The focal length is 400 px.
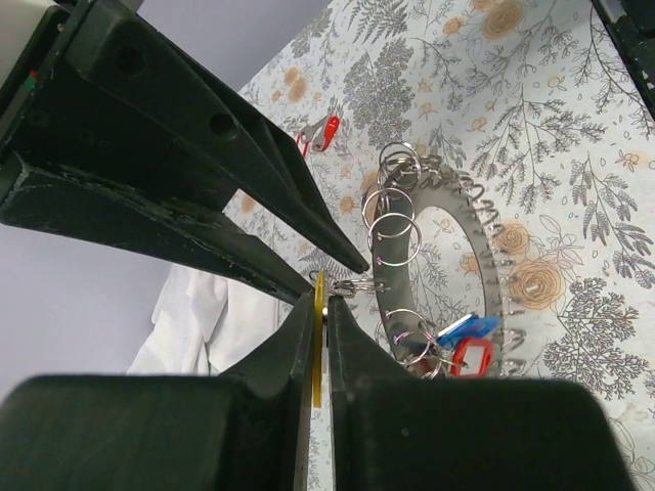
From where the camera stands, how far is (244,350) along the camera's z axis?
1.693 ft

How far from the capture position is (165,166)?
153 mm

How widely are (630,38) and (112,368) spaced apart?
0.760 m

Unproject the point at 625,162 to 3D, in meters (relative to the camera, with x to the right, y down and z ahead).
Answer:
(0.214, -0.064, 0.284)

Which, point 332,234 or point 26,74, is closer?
point 26,74

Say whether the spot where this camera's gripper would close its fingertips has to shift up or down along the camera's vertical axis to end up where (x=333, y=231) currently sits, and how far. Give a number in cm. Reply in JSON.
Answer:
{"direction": "up", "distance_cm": 2.6}

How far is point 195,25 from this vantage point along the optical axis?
2.214 ft

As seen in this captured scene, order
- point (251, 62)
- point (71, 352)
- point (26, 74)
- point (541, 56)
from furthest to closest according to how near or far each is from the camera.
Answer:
point (251, 62), point (71, 352), point (541, 56), point (26, 74)

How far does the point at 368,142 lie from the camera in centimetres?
46.8

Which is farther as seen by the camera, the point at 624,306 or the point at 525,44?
the point at 525,44

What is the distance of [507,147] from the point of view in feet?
1.145

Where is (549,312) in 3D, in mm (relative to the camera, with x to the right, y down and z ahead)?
(165, 46, 296)

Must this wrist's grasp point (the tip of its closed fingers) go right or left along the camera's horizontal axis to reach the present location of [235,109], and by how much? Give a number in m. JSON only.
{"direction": "left", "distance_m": 0.035}

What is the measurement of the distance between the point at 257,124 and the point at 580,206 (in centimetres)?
25.5

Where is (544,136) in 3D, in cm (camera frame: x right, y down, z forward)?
(17.9, -9.5, 32.8)

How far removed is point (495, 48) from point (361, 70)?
17.8cm

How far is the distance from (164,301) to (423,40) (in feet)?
1.788

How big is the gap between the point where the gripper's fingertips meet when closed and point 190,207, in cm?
6.6

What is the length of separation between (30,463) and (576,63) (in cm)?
40.8

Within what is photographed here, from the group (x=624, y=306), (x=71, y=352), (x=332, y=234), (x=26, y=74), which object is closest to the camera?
(x=26, y=74)

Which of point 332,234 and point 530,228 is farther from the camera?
point 530,228

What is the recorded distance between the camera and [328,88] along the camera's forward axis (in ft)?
1.792

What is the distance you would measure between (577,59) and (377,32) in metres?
0.260

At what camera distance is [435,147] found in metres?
0.401

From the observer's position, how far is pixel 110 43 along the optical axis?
10.5 cm

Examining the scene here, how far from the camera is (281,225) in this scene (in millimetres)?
547

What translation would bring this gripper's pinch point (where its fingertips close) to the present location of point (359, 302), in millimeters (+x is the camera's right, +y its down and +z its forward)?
(35, 36, 275)
